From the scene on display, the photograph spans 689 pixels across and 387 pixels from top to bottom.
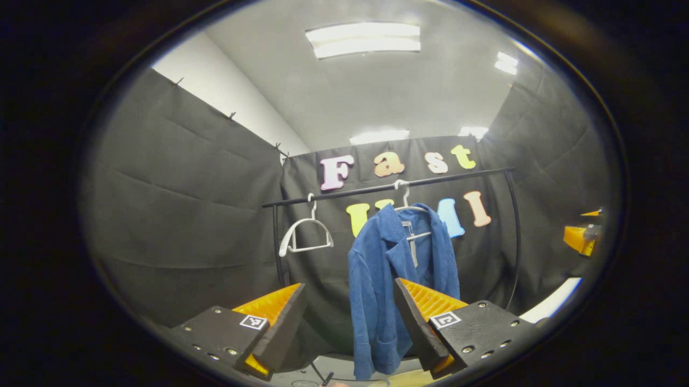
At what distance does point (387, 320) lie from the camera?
0.29 metres

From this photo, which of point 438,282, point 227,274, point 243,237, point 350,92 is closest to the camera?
point 438,282

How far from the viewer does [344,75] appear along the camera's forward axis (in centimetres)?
155.5

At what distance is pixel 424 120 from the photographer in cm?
245.3

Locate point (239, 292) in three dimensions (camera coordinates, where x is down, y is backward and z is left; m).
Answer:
(0.592, -0.657, 0.571)

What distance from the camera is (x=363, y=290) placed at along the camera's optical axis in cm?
32.0

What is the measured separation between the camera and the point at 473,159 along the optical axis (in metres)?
1.15

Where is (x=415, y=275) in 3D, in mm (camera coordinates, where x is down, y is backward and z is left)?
(222, -358, -175)

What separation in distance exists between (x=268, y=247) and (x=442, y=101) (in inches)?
117.23

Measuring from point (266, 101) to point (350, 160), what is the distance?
1.53 meters

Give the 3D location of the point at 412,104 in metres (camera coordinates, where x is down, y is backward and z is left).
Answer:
(-1.557, -2.069, -1.004)

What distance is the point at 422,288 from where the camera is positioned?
4.25 inches

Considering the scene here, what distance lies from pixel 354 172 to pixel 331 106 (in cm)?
148.0

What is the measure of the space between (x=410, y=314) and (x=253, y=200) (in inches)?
45.23

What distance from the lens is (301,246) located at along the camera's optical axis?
1.09 m

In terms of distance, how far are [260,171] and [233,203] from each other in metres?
0.41

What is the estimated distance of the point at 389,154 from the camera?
4.449 ft

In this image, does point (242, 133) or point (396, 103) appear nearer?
point (242, 133)

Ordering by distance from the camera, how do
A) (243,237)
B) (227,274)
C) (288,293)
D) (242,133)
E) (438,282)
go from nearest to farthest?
(288,293), (438,282), (227,274), (243,237), (242,133)

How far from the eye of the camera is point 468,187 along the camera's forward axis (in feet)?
3.47

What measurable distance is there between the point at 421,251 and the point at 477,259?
759 mm

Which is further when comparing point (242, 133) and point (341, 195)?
point (242, 133)
